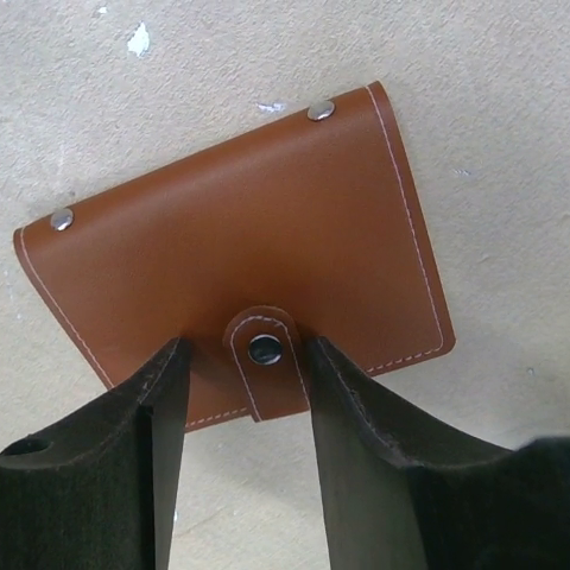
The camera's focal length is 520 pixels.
1. Let's figure out how wide the small brown leather card holder at pixel (259, 244) is. Answer in millimetres. No need to be exact. Don't use digits.
One hundred three millimetres
2. So how far away from us is the small brown leather card holder at pixel (259, 244) in this picture in millimetres? No need to be exact. Don't use digits.
One hundred thirty-seven millimetres
3. Between the metal snap at pixel (266, 347) and the small brown leather card holder at pixel (259, 244), how far is it in millimetres? No need to be exact. Don't use digits.
Twenty-nine millimetres
4. Along the viewing direction, how far away is the metal snap at pixel (266, 347) in millimetres? No need to be exact. Don't use digits.
One hundred forty-three millimetres
